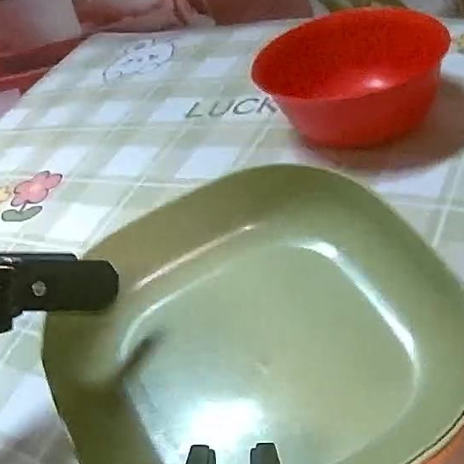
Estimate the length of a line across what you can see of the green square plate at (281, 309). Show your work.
True size ≈ 14.3 cm
Edge pixels: (70, 432), (451, 271)
Size in pixels = √((451 - 70)² + (432 - 271)²) = 414 px
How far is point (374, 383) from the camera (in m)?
0.22
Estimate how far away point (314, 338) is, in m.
0.24
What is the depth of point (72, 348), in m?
0.24
